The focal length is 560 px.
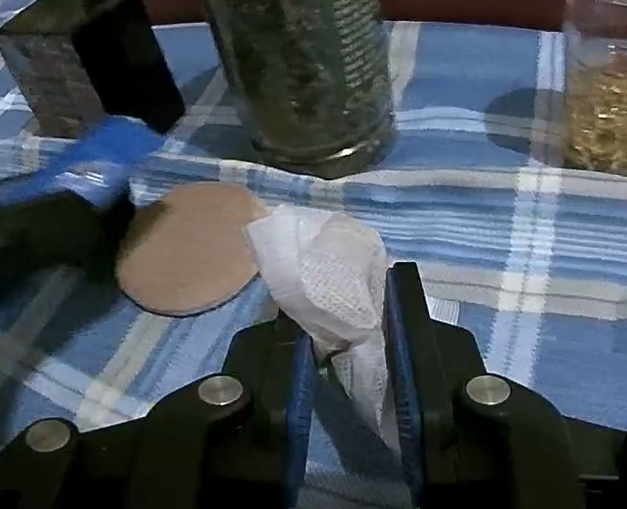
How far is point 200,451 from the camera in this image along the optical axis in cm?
7.2

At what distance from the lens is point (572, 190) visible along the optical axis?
15.2cm

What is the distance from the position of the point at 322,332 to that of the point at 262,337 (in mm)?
17

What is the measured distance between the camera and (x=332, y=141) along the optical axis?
18.3 centimetres

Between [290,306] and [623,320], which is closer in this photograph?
[290,306]

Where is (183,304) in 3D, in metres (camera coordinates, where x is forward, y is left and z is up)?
(0.168, 0.039, -0.016)

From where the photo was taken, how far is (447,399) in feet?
0.268

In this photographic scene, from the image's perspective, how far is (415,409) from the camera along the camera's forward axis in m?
0.081

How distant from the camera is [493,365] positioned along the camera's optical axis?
0.449 ft

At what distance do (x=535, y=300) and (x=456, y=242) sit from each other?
31 mm

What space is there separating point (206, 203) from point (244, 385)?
11.6 cm

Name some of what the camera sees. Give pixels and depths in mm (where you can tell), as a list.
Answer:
- white mesh cloth (329,277)
- brown round coaster (192,248): 180 mm

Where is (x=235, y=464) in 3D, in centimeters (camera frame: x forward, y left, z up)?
(7.5, 1.1, -3.0)

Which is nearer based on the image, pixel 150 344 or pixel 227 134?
pixel 150 344

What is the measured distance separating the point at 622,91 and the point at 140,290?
16.0 centimetres

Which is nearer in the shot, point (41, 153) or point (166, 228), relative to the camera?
point (166, 228)

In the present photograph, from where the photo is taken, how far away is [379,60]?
0.578ft

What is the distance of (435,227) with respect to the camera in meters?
0.169
